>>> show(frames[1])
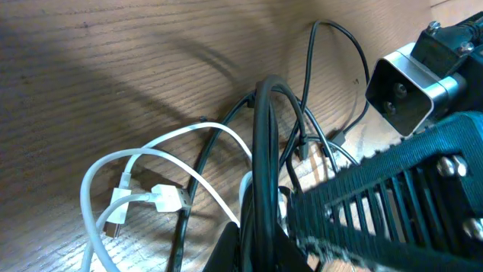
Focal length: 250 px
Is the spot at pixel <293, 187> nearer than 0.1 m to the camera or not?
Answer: no
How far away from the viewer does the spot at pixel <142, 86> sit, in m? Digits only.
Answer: 0.144
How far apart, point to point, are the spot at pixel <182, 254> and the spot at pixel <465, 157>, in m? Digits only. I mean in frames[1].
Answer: 0.147
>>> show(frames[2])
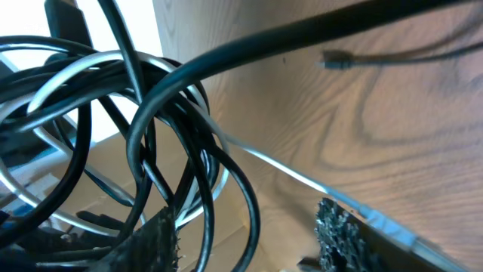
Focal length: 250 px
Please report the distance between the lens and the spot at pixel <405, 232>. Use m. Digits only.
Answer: 0.266
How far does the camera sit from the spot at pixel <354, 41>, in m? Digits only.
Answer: 0.207
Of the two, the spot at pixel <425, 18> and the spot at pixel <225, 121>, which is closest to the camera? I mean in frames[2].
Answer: spot at pixel <425, 18>
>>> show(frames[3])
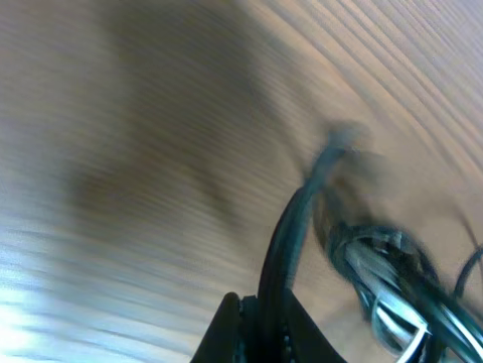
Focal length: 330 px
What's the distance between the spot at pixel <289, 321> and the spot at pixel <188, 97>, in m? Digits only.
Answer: 0.129
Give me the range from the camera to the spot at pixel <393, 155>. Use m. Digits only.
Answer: 0.233
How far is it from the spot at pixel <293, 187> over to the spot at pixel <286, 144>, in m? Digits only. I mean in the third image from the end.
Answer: 0.040
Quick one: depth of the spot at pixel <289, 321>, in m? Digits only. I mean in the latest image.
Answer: 0.068
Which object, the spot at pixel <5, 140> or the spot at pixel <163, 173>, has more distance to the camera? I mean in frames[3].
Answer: spot at pixel <163, 173>
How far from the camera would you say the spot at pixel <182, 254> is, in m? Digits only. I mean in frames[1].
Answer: 0.151
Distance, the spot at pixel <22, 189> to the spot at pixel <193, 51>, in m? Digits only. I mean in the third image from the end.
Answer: 0.119
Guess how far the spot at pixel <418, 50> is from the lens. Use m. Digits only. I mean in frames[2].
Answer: 0.170
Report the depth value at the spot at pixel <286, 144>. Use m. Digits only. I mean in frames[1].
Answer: 0.223
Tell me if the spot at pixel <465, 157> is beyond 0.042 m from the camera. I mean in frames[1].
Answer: yes
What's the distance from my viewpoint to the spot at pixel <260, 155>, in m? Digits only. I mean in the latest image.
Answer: 0.186
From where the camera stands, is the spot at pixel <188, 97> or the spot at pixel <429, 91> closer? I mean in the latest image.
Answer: spot at pixel <188, 97>
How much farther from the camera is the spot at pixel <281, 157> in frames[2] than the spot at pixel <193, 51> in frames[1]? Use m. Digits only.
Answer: 0.262
